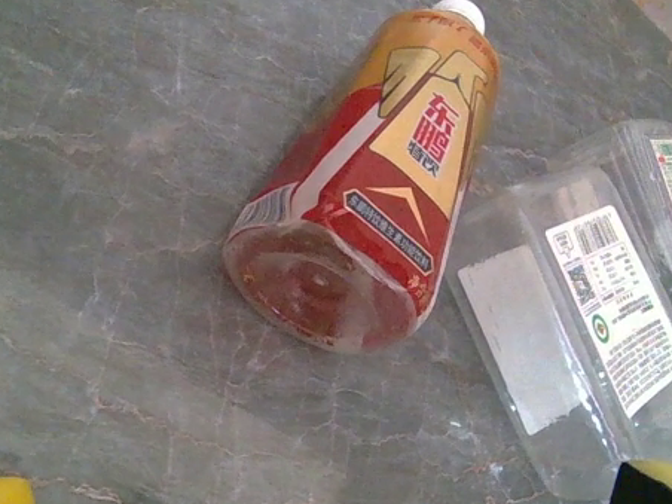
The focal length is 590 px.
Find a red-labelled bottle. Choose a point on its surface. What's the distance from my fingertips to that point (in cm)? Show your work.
Where the fingertips would meet: pixel (321, 494), depth ≈ 9.4 cm
Red-labelled bottle: pixel (336, 250), depth ≈ 17.7 cm
Ahead = object depth - fingertip depth = 17.7 - 9.4 = 8.3 cm
Right of the fingertips ≈ 0.6 cm
Down from the fingertips ≈ -4.3 cm
Total distance = √(ahead² + right² + down²) = √(8.3² + 0.6² + (-4.3)²) = 9.4 cm
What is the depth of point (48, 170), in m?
0.203
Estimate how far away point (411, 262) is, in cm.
18.4
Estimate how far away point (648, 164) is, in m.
0.295
